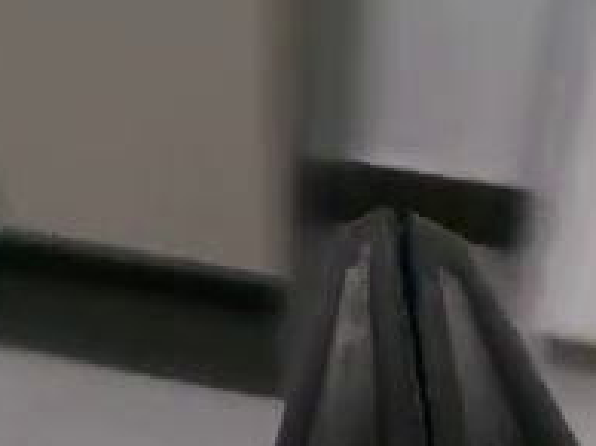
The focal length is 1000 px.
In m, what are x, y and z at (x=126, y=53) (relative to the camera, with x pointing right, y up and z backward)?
(-0.095, 0.092, -0.555)

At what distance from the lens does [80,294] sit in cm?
74.3

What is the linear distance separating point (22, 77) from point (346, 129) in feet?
0.900

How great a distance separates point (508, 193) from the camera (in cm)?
81.9

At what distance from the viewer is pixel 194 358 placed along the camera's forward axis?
0.709 meters

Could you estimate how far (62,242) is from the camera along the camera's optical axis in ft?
2.157

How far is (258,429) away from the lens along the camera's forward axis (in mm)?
689

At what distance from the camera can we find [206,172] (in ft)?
1.938

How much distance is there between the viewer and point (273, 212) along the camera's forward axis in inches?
23.55

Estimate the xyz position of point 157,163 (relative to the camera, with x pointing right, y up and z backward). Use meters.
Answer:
(-0.084, 0.034, -0.595)

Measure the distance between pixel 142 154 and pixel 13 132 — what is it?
81 millimetres

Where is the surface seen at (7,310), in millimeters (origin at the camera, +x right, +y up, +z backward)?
(-217, -66, -741)

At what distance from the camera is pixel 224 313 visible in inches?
28.69

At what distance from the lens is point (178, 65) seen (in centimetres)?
55.1
